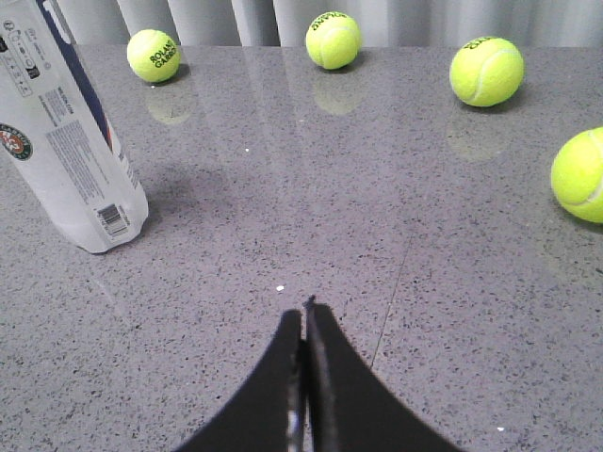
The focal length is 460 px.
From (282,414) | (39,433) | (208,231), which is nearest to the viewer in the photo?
(282,414)

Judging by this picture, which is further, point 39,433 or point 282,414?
point 39,433

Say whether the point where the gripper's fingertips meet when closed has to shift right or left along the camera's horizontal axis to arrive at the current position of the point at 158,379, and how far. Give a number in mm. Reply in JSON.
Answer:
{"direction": "left", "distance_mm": 90}

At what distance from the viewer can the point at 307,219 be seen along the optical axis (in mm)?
374

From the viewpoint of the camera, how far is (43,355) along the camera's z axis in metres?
0.31

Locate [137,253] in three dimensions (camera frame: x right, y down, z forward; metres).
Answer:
(-0.137, 0.031, 0.378)

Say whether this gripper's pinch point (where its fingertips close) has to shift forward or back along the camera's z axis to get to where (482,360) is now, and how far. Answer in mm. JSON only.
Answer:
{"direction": "forward", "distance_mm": 142}

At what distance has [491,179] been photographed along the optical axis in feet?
1.23

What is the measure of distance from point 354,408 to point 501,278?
10.11 inches

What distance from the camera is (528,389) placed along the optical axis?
243 millimetres

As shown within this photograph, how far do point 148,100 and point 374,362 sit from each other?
487mm

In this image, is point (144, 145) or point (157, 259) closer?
point (157, 259)

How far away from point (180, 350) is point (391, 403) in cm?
24.9

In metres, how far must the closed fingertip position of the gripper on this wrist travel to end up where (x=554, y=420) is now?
0.18

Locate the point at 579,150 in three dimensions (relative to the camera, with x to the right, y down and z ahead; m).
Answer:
(0.182, -0.044, 0.309)

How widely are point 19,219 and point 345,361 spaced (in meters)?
0.46

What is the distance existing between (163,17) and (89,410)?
2.149 feet

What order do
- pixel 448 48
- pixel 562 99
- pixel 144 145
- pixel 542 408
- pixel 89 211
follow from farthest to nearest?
pixel 448 48 > pixel 144 145 > pixel 562 99 > pixel 89 211 > pixel 542 408

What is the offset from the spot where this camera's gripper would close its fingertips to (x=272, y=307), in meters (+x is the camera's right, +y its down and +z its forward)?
(-0.023, 0.030, 0.194)

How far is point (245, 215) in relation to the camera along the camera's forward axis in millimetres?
392

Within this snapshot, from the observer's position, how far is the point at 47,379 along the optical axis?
11.69 inches

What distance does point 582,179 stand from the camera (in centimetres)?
30.5

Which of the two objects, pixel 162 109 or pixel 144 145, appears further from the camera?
pixel 162 109

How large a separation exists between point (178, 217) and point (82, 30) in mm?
599

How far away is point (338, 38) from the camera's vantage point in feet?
1.76

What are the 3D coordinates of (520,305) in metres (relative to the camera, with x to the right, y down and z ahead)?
(0.130, 0.054, 0.282)

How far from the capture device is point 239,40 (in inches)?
28.55
